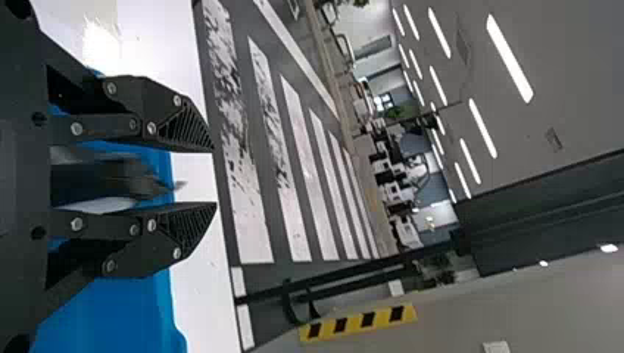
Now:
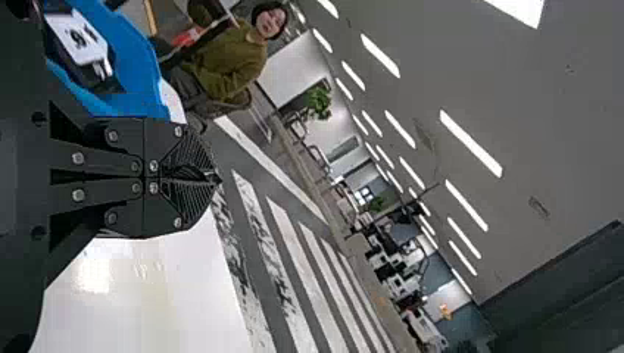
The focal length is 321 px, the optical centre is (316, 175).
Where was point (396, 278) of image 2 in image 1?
[393, 185]
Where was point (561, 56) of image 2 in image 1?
out of view
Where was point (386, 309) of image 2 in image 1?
[376, 209]
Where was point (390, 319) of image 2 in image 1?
[378, 219]
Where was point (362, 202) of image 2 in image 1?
[380, 108]
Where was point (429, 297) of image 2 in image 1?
[419, 210]
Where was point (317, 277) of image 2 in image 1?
[316, 163]
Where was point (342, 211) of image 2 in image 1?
[357, 111]
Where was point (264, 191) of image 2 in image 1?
[279, 69]
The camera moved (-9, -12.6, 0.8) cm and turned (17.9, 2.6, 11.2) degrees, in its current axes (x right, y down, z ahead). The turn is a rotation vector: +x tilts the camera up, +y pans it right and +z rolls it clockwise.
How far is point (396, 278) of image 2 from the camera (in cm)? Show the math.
Match in image 1: (393, 185)
Lens distortion: small
Corrected for the turn = (393, 185) rotated by (-17.9, -2.6, -11.2) degrees = (392, 274)
Shift in x = 392 - 396 = -4 px, too small to triangulate
Depth by eye ≈ 901.4 cm
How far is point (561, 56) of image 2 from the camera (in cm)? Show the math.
Match in image 1: out of view, so can't triangulate
Depth by eye ≈ 223.8 cm
